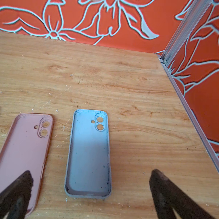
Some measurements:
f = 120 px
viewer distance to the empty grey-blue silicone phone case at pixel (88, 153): 22.3 centimeters
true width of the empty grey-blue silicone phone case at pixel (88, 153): 7.4 centimeters
